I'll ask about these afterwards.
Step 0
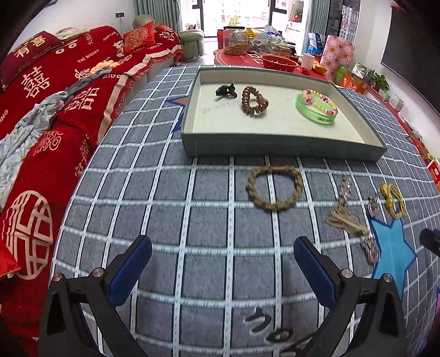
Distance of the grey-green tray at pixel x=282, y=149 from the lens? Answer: It's 172 mm away.
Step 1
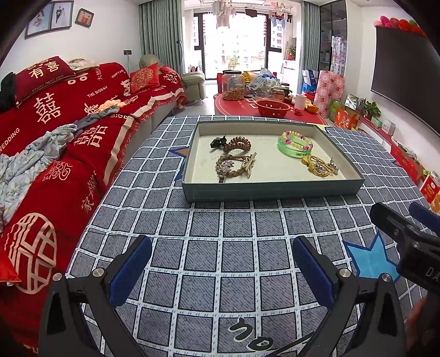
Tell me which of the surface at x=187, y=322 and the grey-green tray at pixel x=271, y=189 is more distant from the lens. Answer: Farther: the grey-green tray at pixel x=271, y=189
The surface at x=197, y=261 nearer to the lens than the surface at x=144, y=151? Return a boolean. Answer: True
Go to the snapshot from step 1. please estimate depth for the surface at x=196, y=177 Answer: About 266 mm.
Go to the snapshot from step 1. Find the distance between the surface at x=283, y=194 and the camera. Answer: Approximately 222 mm.
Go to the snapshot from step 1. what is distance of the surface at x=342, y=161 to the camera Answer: Estimated at 269 mm.
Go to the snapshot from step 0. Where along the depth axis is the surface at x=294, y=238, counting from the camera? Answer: Roughly 134 mm.
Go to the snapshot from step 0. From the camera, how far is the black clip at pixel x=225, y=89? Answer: Its depth is about 241 mm.
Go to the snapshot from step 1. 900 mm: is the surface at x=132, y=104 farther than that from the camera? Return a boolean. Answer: True
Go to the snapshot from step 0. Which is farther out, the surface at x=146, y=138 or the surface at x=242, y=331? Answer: The surface at x=146, y=138 is the farther one.
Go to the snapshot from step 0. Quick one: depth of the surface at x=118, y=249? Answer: I'd estimate 128 mm.
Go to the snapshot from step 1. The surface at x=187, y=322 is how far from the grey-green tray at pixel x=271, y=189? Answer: Best guess: 183 mm.
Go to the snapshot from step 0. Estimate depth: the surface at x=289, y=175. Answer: 170 mm.
